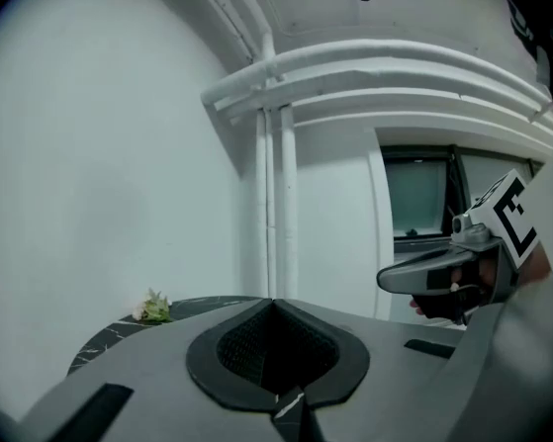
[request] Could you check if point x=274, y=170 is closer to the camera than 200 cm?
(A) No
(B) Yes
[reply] B
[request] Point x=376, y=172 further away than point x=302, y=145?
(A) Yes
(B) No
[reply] B
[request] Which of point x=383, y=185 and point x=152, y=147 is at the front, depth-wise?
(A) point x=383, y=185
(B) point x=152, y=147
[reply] B
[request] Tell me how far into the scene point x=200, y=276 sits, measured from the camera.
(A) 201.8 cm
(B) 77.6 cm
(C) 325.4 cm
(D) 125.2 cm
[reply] B
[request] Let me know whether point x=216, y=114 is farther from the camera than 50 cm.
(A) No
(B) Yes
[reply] B
